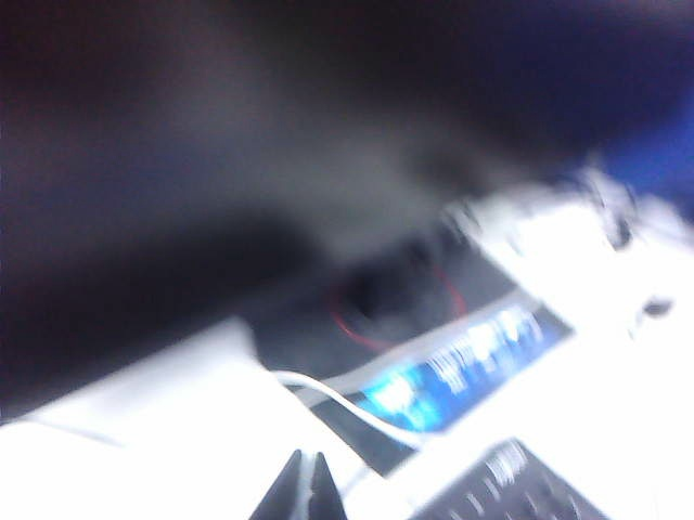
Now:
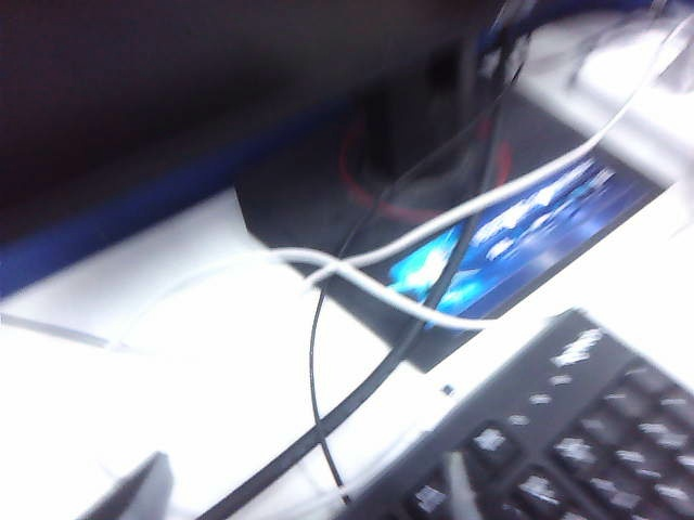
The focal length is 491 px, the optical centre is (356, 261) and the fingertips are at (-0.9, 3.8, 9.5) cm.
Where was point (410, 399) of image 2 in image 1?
[379, 502]
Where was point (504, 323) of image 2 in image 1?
[448, 437]
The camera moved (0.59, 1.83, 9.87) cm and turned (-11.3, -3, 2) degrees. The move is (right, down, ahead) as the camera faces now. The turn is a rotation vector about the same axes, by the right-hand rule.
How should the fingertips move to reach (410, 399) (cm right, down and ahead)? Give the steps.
In image 1: (379, 502)
Lens distortion: small, but the point shifts too little to triangulate reliably
Depth by eye ≈ 25.7 cm
Right of the camera = (x - centre x) × depth / focal length = (410 - 356) × 25.7 / 491 = 2.8 cm
Down from the camera = (y - centre y) × depth / focal length = (399 - 261) × 25.7 / 491 = 7.2 cm
From the fingertips = (right, down, depth) - fingertips = (2.8, 7.2, 25.7) - (-0.9, 3.8, 9.5) = (3.7, 3.4, 16.2) cm
Would the fingertips close on that exact spot? no
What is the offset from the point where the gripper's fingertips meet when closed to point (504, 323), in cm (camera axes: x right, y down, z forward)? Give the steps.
In image 1: (448, 437)
Lens distortion: small
Corrected for the turn = (448, 437) rotated by (11.3, 3, -2) degrees = (474, 331)
Shift in x = 474 - 504 = -30 px
Pixels from centre = 474 - 356 = 118 px
Depth = (focal length × move right - pixels from centre × move ahead) / shift = (491 × 0.59 - 118 × 9.87) / (-30) = (289.69 - 1164.66) / (-30) = -874.97 / (-30) = 29.2 cm
Right of the camera = (x - centre x) × depth / focal length = (504 - 356) × 29.2 / 491 = 8.8 cm
Down from the camera = (y - centre y) × depth / focal length = (323 - 261) × 29.2 / 491 = 3.7 cm
From the fingertips = (right, down, depth) - fingertips = (8.8, 3.7, 29.2) - (-0.9, 3.8, 9.5) = (9.7, -0.1, 19.7) cm
Would the fingertips close on that exact spot? no
